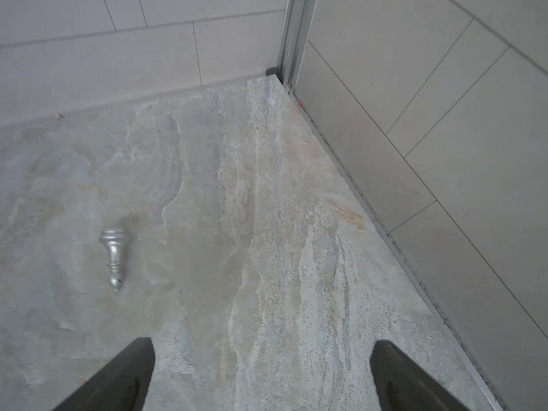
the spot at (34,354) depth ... 0.19 meters
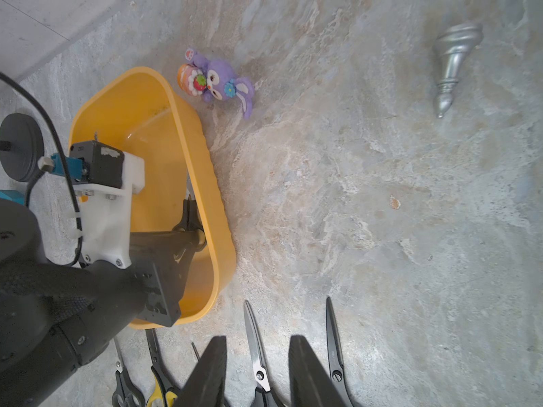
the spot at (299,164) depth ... 0.25 meters
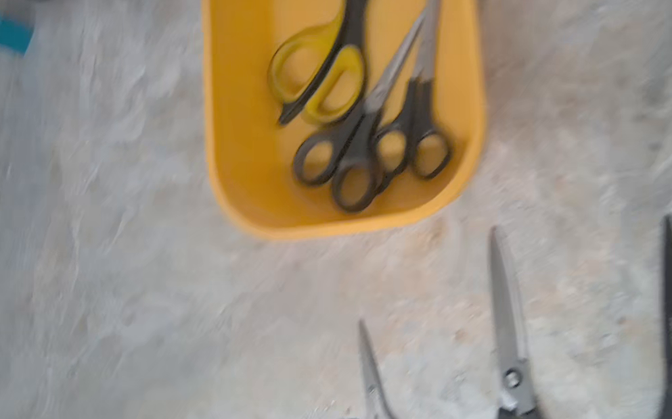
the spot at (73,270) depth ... 0.45 meters
